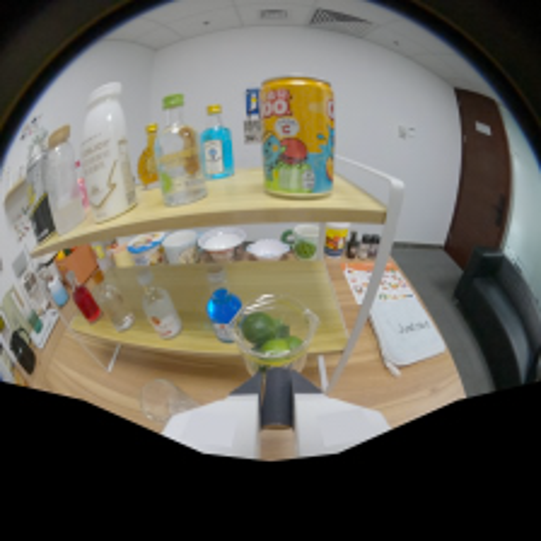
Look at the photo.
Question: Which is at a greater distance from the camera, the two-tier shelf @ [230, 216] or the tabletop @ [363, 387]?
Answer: the tabletop

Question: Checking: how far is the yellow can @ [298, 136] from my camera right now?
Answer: 11.5 cm

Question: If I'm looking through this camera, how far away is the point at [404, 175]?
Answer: 170.6 cm

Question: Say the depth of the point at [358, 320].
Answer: 19.3 cm

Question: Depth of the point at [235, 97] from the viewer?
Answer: 133.9 cm

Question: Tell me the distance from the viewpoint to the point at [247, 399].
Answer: 8.6 cm

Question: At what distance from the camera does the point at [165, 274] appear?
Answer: 36.9 cm

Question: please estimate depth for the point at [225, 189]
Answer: 18.1 cm

